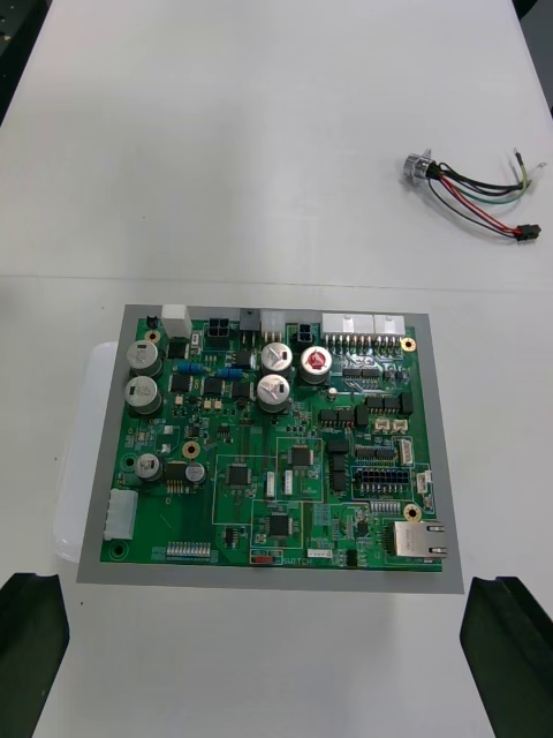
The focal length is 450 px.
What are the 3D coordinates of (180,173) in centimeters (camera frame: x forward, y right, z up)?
(53.5, -10.7, 23.3)

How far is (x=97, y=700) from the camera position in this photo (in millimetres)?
316

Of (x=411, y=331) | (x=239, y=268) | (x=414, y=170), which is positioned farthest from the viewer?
(x=414, y=170)

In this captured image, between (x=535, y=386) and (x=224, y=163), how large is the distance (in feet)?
1.384

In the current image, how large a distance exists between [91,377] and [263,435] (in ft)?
0.434

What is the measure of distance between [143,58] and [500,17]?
55.4 centimetres

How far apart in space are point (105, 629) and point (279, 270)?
0.353 m

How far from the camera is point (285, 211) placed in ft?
1.675

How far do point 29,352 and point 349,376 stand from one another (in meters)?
0.316

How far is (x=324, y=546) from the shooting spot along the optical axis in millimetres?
232

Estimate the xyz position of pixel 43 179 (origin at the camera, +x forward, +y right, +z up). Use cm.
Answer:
(52.8, -26.7, 22.5)

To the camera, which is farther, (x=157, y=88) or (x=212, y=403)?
(x=157, y=88)

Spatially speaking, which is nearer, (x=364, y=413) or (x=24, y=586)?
(x=24, y=586)

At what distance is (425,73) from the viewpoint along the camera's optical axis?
635mm

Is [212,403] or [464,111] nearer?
[212,403]

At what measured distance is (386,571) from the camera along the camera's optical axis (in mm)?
227

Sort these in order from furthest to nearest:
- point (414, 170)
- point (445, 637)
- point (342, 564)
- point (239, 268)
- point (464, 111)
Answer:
point (464, 111)
point (414, 170)
point (239, 268)
point (445, 637)
point (342, 564)

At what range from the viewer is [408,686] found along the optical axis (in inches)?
12.71

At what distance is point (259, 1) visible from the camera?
0.706 metres

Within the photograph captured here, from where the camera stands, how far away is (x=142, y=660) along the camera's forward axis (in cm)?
32.7

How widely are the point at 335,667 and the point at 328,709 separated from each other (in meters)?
0.027

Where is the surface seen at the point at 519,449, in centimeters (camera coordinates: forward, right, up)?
(39.2, 21.7, -6.9)

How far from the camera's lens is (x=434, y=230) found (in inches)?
19.86
